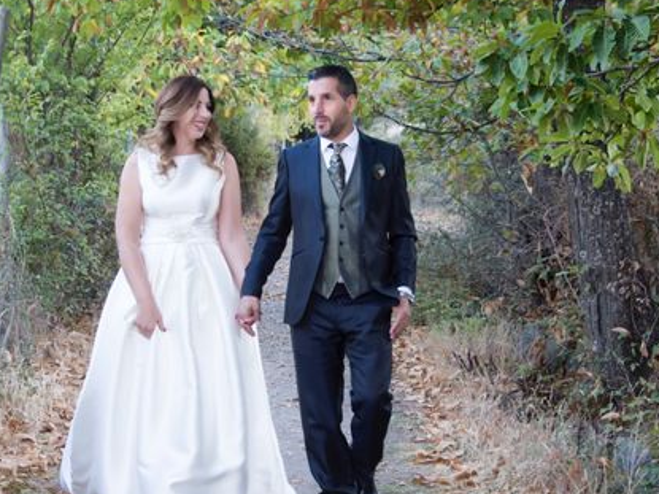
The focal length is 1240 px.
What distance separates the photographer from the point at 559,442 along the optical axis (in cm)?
692

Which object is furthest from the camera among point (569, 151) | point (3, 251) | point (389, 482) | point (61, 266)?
point (61, 266)

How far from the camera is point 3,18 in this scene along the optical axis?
9.23 metres

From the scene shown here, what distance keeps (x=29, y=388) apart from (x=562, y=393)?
12.1ft

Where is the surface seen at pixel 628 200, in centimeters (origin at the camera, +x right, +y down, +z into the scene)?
(204, -31, 858)

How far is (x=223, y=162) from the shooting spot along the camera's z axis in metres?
6.43

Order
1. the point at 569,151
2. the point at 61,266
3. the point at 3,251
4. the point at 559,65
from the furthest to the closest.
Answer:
the point at 61,266
the point at 3,251
the point at 569,151
the point at 559,65

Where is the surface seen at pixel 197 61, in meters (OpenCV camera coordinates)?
(-1.13, -1.60, 10.73)

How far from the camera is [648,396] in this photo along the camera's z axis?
289 inches

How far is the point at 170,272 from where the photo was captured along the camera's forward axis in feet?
20.7

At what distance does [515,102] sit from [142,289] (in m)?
2.06

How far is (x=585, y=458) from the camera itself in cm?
645

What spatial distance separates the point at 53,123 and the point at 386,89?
3175mm

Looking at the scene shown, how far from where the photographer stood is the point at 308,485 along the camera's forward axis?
7137 mm

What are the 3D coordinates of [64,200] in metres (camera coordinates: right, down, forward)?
(-2.51, -0.44, 11.71)

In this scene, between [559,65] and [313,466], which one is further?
[313,466]

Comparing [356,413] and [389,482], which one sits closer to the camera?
[356,413]

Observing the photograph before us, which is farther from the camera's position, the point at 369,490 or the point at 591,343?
the point at 591,343

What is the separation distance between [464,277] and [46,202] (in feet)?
13.9

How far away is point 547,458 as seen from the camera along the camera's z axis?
261 inches

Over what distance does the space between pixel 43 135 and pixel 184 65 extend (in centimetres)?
163

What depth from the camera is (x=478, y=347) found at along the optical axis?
33.8ft

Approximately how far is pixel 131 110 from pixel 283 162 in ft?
20.7
